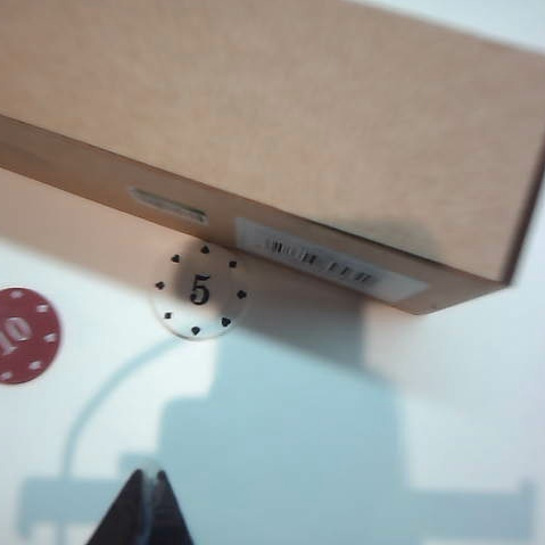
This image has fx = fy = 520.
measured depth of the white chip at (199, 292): 202 mm
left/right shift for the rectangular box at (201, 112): Right: 8 mm
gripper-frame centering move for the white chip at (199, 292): Right: 7 mm; down: 32 mm
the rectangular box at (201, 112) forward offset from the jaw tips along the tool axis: 82 mm
